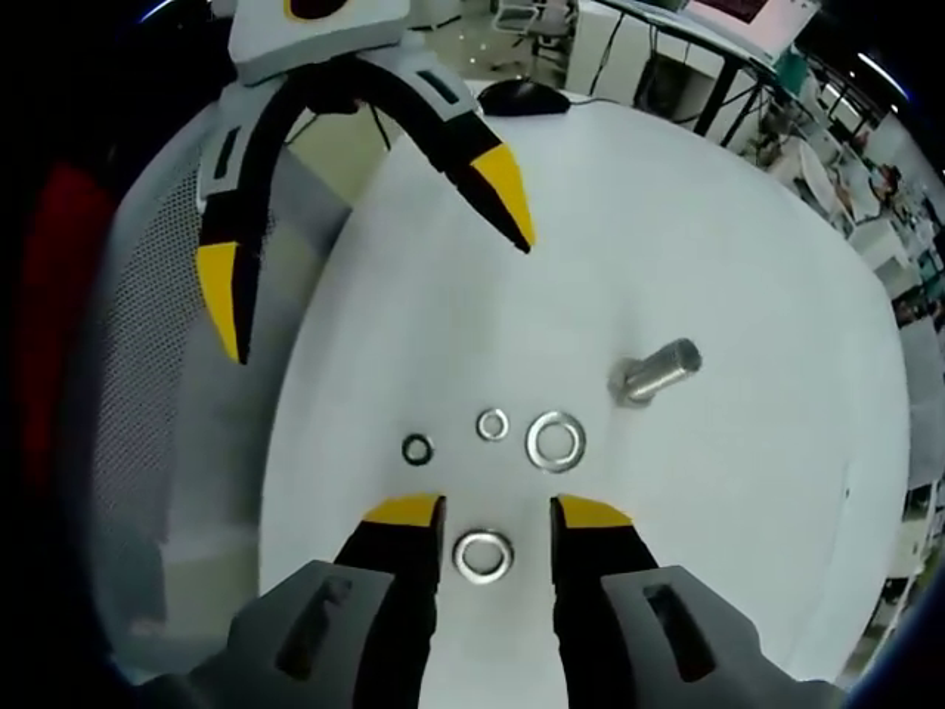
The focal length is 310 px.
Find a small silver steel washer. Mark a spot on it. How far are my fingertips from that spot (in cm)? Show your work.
Where the fingertips would meet: pixel (492, 501), depth ≈ 12.5 cm
Small silver steel washer: pixel (550, 420), depth ≈ 18.1 cm
Forward = object depth - fingertip depth = 18.1 - 12.5 = 5.6 cm
Right of the fingertips ≈ 3.6 cm
Down from the fingertips ≈ -2.5 cm
Distance = √(forward² + right² + down²) = √(5.6² + 3.6² + (-2.5)²) = 7.1 cm
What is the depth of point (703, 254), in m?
0.22
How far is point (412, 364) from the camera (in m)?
0.19
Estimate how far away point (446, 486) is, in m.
0.17
